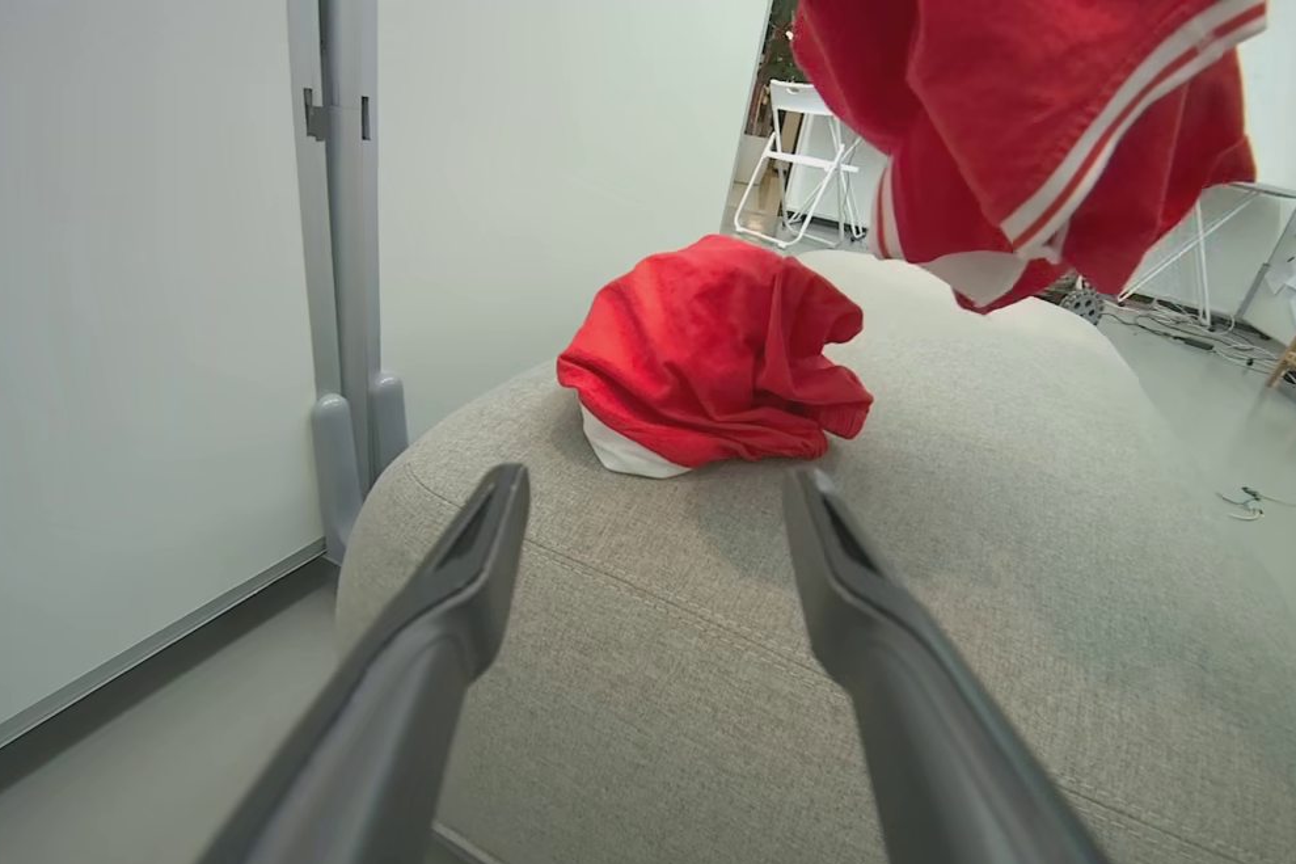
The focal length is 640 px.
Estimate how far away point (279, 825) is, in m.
0.053
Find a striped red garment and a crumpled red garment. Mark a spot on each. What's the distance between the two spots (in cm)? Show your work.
Striped red garment: pixel (1017, 117), depth: about 20.6 cm
Crumpled red garment: pixel (716, 354), depth: about 31.9 cm
Offset across the image: about 10.6 cm
Depth offset = 31.9 - 20.6 = 11.3 cm
Distance = sqrt(offset across the image^2 + depth offset^2) = sqrt(10.6^2 + 11.3^2) = 15.5 cm
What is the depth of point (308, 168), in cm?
51.0
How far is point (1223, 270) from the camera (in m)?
2.999
